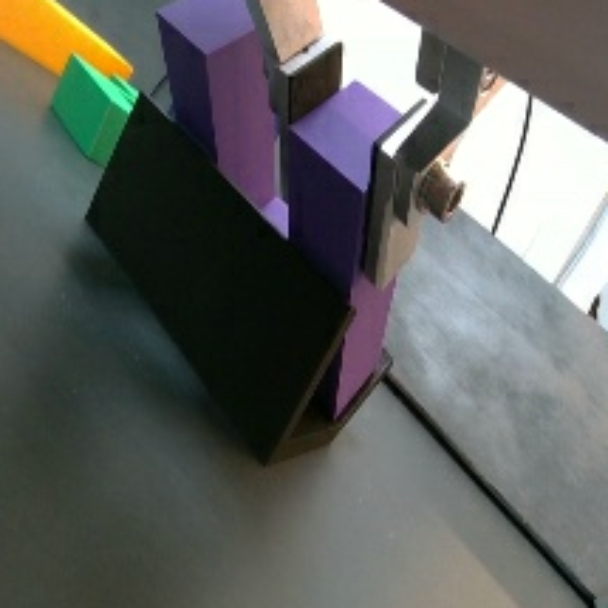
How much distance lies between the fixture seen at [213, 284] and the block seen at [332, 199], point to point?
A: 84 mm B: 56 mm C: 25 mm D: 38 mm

B

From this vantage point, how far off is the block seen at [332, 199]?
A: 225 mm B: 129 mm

B

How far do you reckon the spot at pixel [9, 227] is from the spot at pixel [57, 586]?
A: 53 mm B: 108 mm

B

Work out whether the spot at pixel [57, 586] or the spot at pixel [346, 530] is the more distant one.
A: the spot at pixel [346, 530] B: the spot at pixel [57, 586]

A

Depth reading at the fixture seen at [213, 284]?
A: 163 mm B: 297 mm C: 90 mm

A

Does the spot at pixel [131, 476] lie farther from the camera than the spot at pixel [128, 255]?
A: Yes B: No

B

